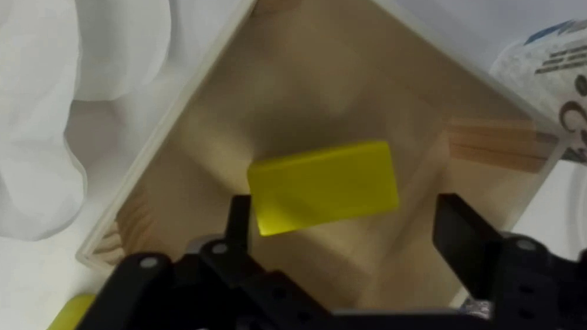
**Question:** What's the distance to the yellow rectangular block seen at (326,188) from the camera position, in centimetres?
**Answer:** Around 16.5 centimetres.

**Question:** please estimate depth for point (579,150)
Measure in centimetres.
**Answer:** Around 17.1 centimetres.

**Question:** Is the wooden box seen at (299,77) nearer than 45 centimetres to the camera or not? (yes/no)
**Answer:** Yes.

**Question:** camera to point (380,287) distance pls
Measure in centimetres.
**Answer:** Around 21.2 centimetres.

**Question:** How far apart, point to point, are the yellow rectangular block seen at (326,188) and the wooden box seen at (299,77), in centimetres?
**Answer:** Around 6.3 centimetres.

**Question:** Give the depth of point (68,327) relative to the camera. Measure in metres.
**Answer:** Around 0.169 metres.

